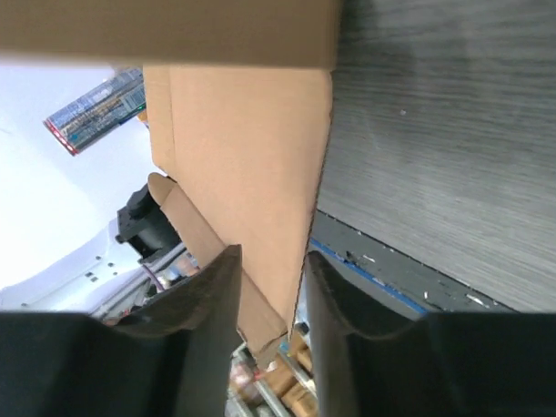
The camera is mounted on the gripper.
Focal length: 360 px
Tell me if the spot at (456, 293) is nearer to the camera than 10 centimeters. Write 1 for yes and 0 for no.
0
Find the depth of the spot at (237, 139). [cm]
20.6 centimeters
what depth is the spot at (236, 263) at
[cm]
12.2 centimeters
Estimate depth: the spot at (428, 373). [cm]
3.2 centimeters
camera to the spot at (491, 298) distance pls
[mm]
184 millimeters
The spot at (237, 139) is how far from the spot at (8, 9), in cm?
13.6 centimeters
